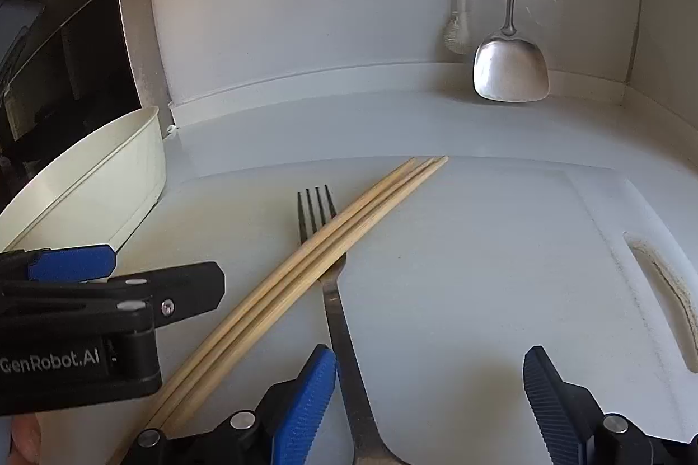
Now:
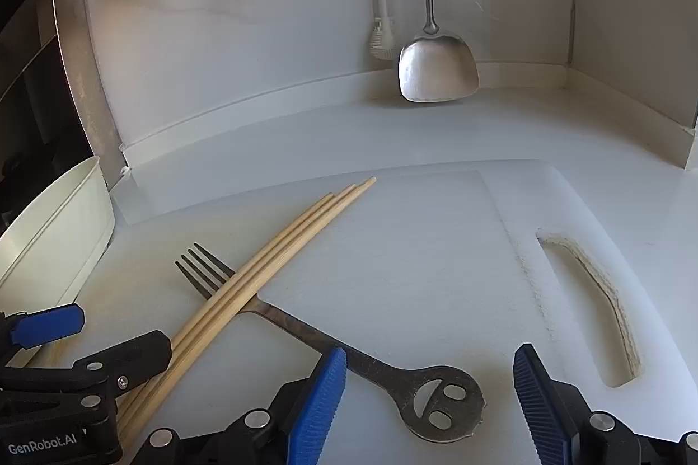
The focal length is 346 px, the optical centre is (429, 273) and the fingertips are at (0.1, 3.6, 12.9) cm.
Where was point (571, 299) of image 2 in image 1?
[656, 297]
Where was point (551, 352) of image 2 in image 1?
[647, 340]
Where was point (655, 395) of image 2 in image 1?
out of view
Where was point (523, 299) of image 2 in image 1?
[620, 291]
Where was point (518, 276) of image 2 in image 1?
[614, 271]
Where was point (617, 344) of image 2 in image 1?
[688, 340]
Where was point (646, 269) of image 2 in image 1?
out of view
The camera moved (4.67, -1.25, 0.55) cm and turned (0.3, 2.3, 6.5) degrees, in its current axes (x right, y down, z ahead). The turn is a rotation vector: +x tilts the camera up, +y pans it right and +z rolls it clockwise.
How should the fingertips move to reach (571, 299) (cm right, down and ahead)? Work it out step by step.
Match in image 1: (656, 297)
Lens distortion: too large to triangulate
Depth ≈ 15.0 cm
Right of the camera ≈ 6.6 cm
Down from the camera ≈ 1.2 cm
From the fingertips = (right, down, depth) - fingertips = (6.6, 1.2, 15.0) - (0.1, 3.6, 12.9) = (6.5, -2.4, 2.1) cm
Between the fingers? no
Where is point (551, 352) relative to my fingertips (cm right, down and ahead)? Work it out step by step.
Match in image 1: (647, 340)
Lens distortion: too large to triangulate
Depth ≈ 12.9 cm
Right of the camera ≈ 4.8 cm
Down from the camera ≈ 3.1 cm
From the fingertips = (right, down, depth) - fingertips = (4.8, 3.1, 12.9) - (0.1, 3.6, 12.9) = (4.7, -0.5, 0.0) cm
Between the fingers? maybe
